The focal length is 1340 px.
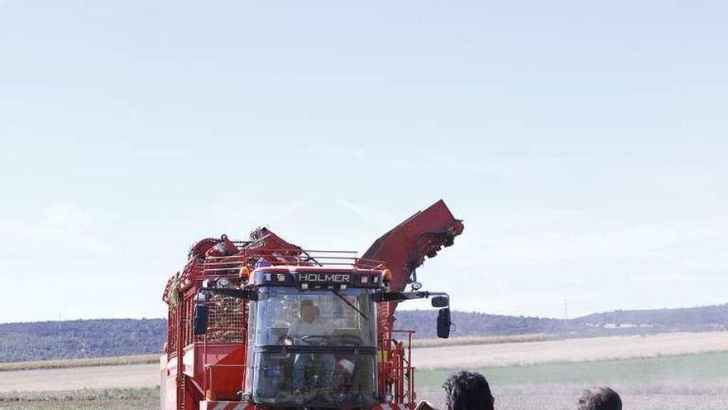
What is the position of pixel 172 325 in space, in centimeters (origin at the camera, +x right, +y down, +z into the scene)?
(-300, 189, 2105)

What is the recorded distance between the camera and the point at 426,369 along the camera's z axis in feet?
224

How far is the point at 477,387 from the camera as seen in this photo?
7.18m

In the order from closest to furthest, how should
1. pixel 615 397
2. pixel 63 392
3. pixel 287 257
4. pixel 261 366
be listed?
pixel 615 397 < pixel 261 366 < pixel 287 257 < pixel 63 392

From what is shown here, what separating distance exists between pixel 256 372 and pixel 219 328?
1.72 m

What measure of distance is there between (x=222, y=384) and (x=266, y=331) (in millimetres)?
1472

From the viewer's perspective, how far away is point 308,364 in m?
15.5

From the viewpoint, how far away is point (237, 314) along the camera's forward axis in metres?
17.2

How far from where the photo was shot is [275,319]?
1564 cm

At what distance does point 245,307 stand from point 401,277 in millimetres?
4395

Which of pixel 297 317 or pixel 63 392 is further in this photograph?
pixel 63 392

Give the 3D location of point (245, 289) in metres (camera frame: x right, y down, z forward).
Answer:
(-1.41, 1.00, 15.92)

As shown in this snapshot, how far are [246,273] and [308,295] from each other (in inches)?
47.3

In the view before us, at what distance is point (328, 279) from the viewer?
1559 cm

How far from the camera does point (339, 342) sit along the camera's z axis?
51.3ft

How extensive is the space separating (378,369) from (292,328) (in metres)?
1.46

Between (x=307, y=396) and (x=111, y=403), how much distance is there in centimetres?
3584

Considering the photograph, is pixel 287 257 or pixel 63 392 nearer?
pixel 287 257

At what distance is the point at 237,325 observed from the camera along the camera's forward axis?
56.1 ft

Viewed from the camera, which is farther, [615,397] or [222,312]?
[222,312]

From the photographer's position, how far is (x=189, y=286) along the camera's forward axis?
18.8 meters

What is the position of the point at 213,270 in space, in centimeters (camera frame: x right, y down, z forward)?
(-199, 87, 1780)

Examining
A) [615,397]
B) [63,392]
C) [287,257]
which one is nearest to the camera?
[615,397]
